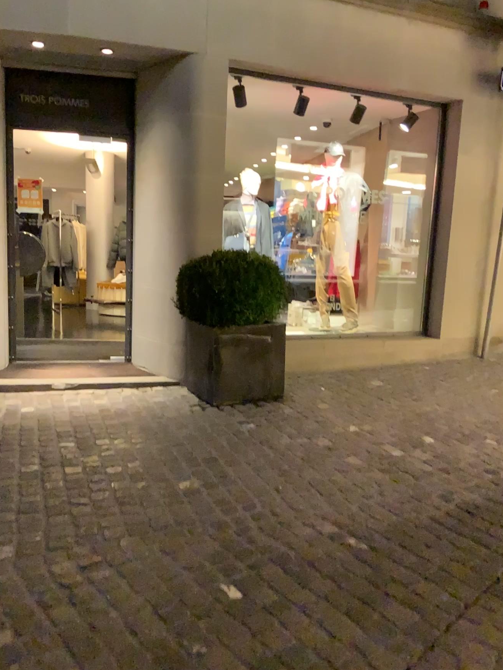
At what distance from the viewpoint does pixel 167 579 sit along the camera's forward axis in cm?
224

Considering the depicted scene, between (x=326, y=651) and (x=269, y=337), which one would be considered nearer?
(x=326, y=651)

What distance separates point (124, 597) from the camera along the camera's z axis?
6.99ft

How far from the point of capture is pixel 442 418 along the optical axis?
14.2 feet

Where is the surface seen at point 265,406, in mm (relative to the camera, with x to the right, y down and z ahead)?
(106, 530, 4518)

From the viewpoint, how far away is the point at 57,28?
442cm

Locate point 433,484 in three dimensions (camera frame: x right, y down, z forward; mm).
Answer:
(941, 775, 3183)

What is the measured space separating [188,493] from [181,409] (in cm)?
148

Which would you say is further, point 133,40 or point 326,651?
point 133,40

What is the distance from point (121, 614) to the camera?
2.03 metres

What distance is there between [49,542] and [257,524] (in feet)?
2.88

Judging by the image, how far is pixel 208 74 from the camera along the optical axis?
4.82 m

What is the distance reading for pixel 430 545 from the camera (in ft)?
8.41

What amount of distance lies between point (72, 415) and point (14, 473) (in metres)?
1.03

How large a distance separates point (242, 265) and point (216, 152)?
1095 mm

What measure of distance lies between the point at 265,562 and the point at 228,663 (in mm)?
581

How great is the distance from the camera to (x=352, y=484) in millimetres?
3155

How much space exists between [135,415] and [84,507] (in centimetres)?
149

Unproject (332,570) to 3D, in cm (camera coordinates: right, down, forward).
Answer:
(31, 90, 234)

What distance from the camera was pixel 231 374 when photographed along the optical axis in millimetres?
4471
